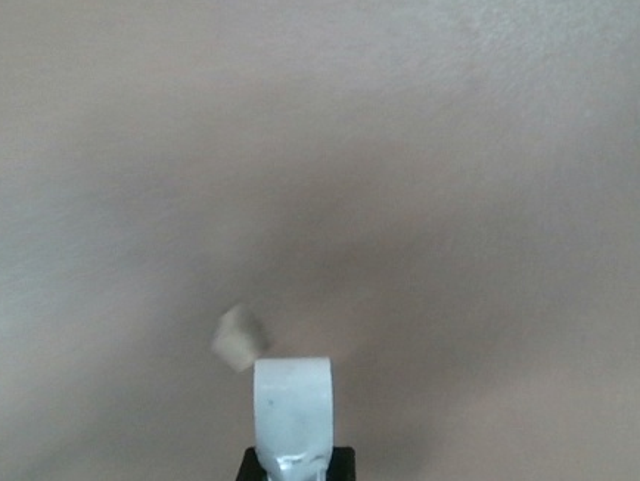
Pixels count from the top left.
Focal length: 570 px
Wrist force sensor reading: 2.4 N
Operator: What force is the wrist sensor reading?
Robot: 2.4 N
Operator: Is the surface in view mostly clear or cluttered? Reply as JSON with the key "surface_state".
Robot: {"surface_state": "mostly clear"}
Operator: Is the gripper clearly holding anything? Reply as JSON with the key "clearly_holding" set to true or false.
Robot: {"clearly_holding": false}
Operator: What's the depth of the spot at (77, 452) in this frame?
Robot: 19.3 cm
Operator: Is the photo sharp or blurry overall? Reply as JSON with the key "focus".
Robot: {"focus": "blurry"}
